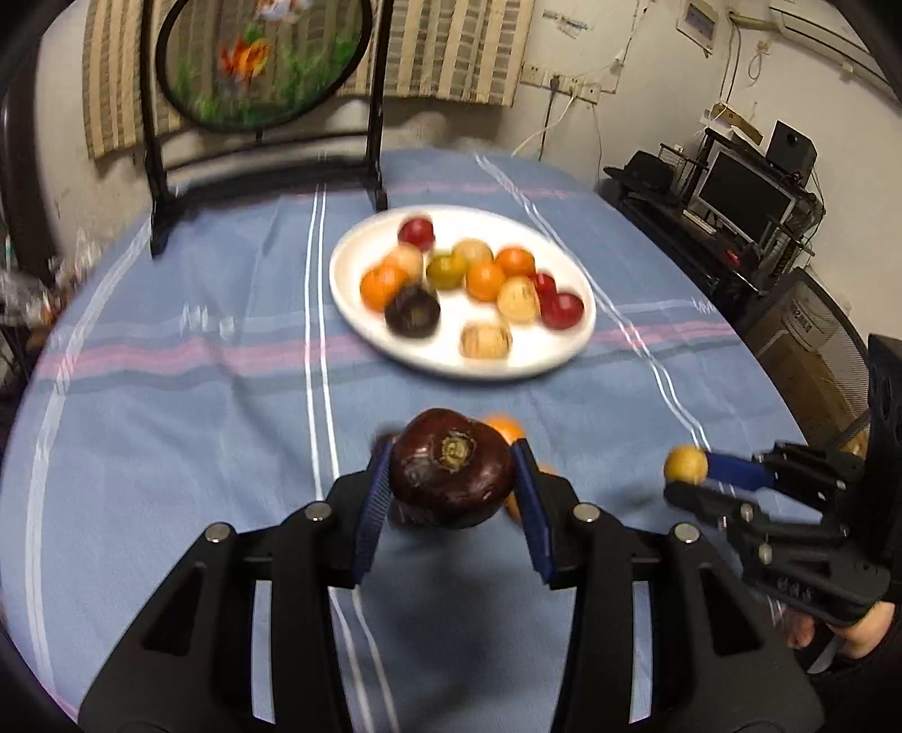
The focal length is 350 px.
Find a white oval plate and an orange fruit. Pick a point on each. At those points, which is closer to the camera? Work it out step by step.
White oval plate: pixel (493, 227), depth: about 39.8 cm
Orange fruit: pixel (483, 283), depth: about 31.0 cm
Comparison: 31.0 < 39.8
Closer: orange fruit
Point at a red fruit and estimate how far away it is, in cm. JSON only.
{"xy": [418, 233], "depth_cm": 34.9}
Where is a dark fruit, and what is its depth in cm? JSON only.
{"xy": [452, 464], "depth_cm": 10.5}
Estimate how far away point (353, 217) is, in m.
0.429
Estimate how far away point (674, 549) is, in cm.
5.8
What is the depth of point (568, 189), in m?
0.570
